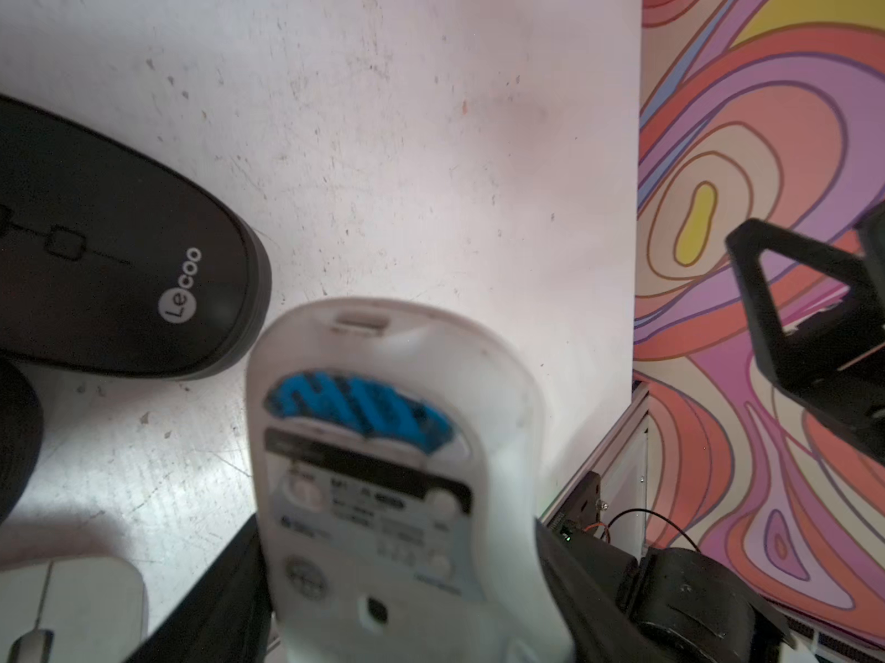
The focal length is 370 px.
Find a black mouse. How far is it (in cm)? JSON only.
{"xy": [39, 245], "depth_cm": 8.8}
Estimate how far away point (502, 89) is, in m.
0.239
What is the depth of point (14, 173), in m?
0.086
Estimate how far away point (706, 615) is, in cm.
25.2
